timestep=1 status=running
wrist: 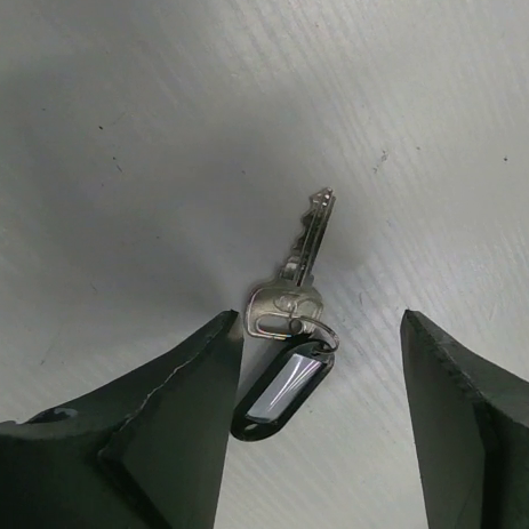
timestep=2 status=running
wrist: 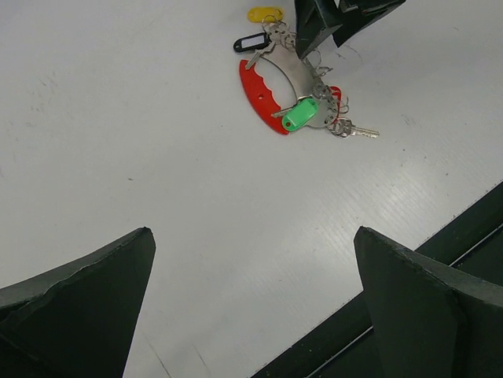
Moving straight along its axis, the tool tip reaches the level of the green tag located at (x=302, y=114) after 246 millimeters.
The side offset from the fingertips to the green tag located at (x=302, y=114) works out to 50 millimeters to the right.
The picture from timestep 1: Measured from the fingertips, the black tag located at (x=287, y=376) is 34 millimeters away.
